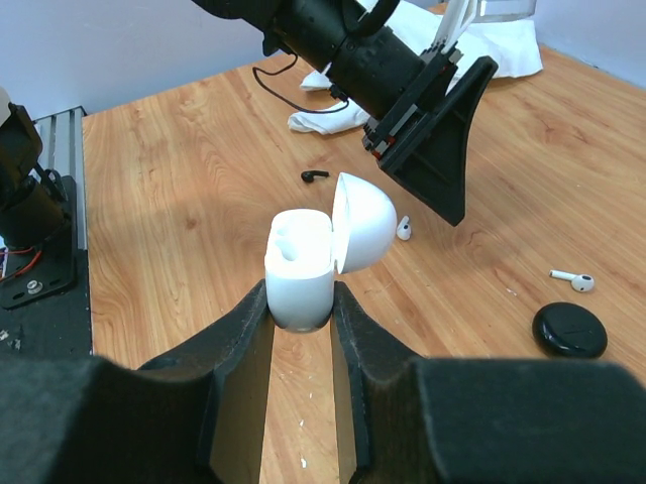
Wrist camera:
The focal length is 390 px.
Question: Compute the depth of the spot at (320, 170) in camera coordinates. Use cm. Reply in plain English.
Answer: The range from the camera to the spot at (320, 170) is 47.4 cm.

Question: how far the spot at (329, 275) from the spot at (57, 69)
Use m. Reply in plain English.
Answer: The segment joining the spot at (329, 275) and the spot at (57, 69) has a length of 0.704 m.

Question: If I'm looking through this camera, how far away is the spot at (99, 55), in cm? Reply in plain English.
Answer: The estimated depth of the spot at (99, 55) from the camera is 61.7 cm.

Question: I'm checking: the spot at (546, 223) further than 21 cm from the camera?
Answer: Yes.

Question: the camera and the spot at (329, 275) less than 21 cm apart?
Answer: Yes.

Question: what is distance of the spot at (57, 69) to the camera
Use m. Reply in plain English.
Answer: The camera is separated from the spot at (57, 69) by 0.608 m.

